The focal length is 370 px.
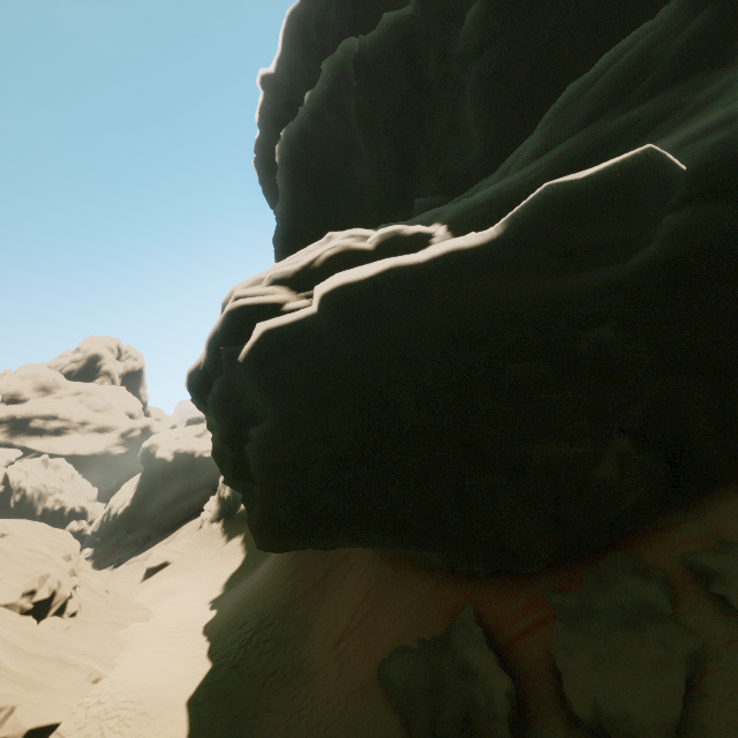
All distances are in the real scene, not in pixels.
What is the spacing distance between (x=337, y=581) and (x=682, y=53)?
58.0ft

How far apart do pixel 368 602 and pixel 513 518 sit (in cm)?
590

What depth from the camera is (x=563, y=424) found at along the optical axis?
23.0ft

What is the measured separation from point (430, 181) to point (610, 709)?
78.9 ft

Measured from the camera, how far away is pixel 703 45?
8.19 meters

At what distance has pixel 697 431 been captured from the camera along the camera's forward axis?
24.5 ft

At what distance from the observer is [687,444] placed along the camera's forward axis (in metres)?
7.63

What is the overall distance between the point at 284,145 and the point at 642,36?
20.2m

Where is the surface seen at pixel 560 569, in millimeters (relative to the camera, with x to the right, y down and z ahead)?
(4191, 4367, 8055)

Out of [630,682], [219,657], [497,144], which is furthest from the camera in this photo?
[497,144]

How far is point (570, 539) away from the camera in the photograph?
7.40 metres

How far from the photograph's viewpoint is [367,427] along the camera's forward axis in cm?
711

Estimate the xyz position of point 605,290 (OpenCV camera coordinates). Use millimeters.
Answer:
(3943, -1314, 6141)

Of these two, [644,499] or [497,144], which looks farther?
[497,144]

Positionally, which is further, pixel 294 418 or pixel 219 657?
pixel 219 657

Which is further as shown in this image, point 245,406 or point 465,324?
point 245,406

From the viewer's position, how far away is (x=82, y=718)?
40.2 feet

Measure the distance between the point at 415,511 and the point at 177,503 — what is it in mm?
50618

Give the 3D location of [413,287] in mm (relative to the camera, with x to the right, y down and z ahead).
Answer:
(730, -1337, 6066)

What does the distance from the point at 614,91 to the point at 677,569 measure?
11.4 meters

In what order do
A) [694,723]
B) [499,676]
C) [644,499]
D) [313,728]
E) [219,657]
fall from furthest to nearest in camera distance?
[219,657] > [313,728] > [644,499] > [499,676] > [694,723]

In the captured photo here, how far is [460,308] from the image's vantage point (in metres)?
6.22

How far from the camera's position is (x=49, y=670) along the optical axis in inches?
551
